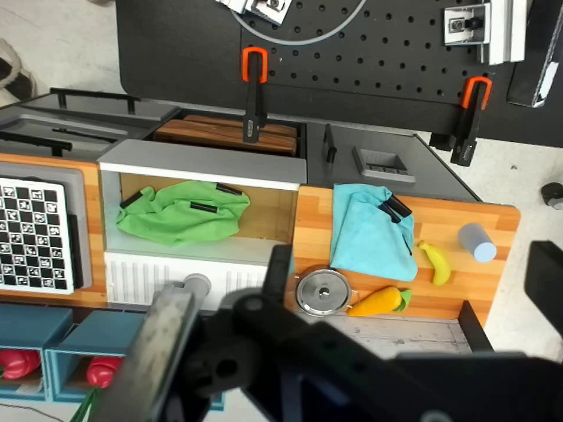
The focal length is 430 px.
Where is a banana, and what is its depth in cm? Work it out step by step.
Location: (437, 264)
Opposite edges: (428, 243), (445, 283)
Apparent size = √((445 − 428)² + (283 − 243)²) = 43 px
Physical size ≈ 7.9 cm
Depth = focal length × physical size / apparent size = 430 × 7.9 / 43 = 79.0 cm
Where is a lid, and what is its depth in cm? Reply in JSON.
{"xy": [323, 291], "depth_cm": 79.0}
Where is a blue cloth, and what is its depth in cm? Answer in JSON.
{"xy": [372, 234], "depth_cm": 73.7}
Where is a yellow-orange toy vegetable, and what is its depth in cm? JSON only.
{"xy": [376, 302], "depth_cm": 80.6}
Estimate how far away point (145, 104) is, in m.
1.144
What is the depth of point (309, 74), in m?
0.528
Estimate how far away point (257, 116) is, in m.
0.533
